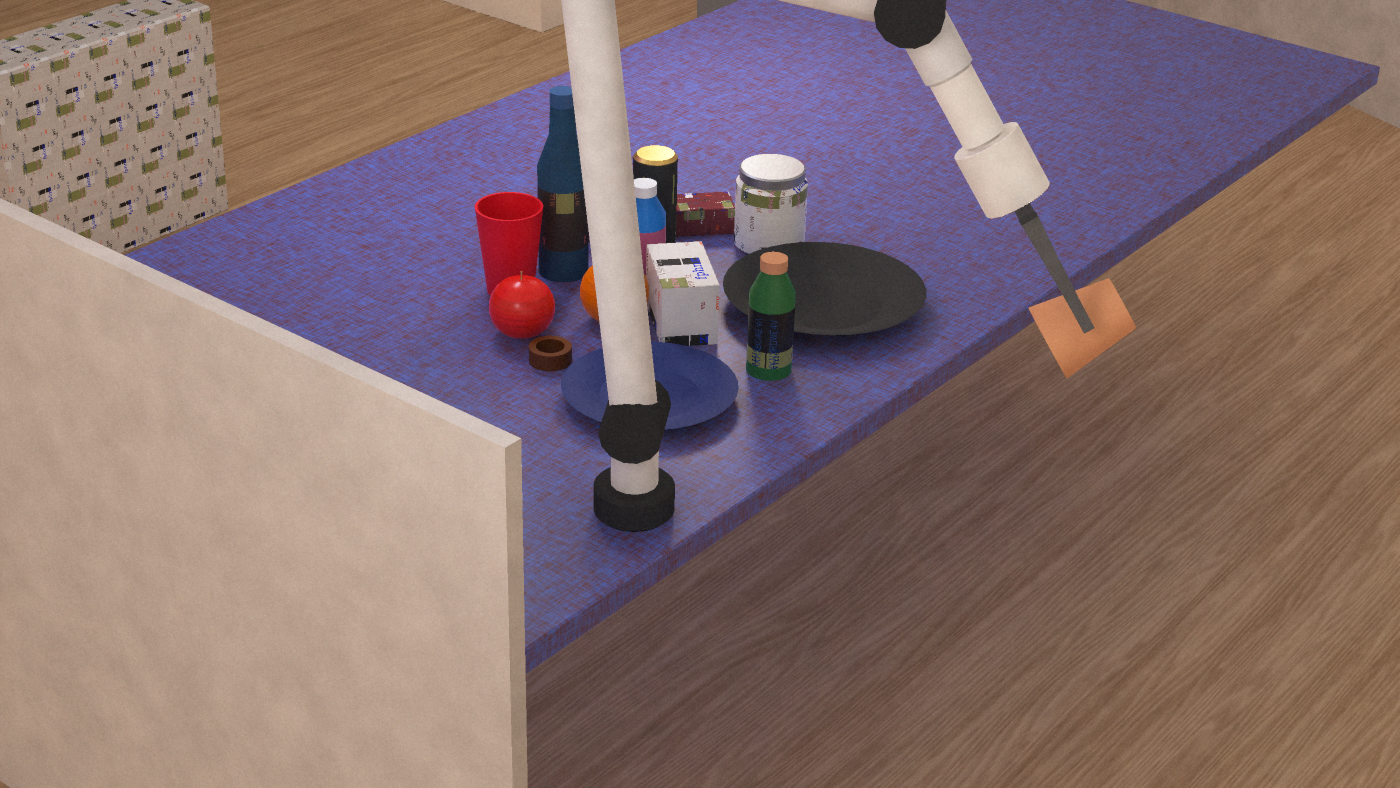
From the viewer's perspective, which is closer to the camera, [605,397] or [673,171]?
[605,397]

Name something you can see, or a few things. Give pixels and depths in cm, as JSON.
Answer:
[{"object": "box", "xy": [682, 293], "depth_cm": 235.5}]

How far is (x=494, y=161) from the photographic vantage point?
281.6cm

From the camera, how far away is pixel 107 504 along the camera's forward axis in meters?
2.21

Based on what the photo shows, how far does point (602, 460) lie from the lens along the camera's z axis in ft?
7.14

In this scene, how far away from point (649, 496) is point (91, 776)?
33.67 inches

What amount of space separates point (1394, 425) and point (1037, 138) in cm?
96.1

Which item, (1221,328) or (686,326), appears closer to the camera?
(686,326)

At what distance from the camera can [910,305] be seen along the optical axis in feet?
8.04

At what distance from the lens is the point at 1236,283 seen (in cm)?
391.7

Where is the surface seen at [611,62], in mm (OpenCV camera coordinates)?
(-77, -289, 1846)

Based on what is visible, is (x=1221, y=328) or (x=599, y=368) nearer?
(x=599, y=368)

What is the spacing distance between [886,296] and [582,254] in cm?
36.3

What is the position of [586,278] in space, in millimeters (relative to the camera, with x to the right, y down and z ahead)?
(-129, -131, 2402)

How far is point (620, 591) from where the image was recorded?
1991 millimetres

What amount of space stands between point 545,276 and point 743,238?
24.9 cm

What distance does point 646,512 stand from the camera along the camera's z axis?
2.05 m

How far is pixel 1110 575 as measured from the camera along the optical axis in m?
3.09
